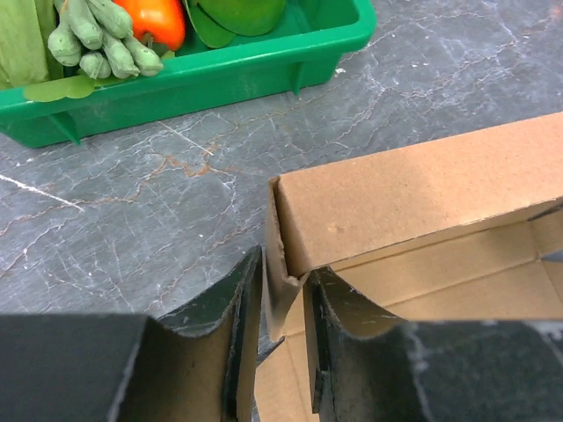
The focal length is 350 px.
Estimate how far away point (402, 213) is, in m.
0.105
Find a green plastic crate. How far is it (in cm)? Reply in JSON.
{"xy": [297, 56], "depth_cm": 20.2}
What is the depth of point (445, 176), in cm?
11.1
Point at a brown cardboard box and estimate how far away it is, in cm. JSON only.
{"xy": [431, 228], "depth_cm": 10.4}
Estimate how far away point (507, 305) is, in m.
0.224
